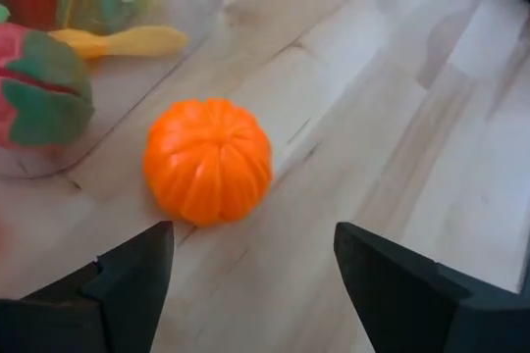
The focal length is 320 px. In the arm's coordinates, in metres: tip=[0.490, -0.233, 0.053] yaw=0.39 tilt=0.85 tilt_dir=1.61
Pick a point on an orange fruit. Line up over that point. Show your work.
Orange fruit: pixel (207, 159)
Where the gripper would land: (223, 253)
Error right in the image ≈ -0.018 m
Error up in the image ≈ 0.025 m
Image right, in the arm's axes = (cos(yaw), sin(yaw)) = (cos(0.39), sin(0.39)) = (0.925, 0.380)
Image up, in the arm's axes = (-sin(yaw), cos(yaw)) = (-0.380, 0.925)
Move = error right × image right + error up × image up = -0.018 × (0.925, 0.380) + 0.025 × (-0.380, 0.925) = (-0.026, 0.016) m
Target = tip + move = (0.490, -0.233) + (-0.026, 0.016) = (0.464, -0.217) m
Distance to move = √((-0.026)² + 0.016²) = 0.031 m
Lined up before moving (within 0.02 m)? 0.031 ≥ 0.02, so no
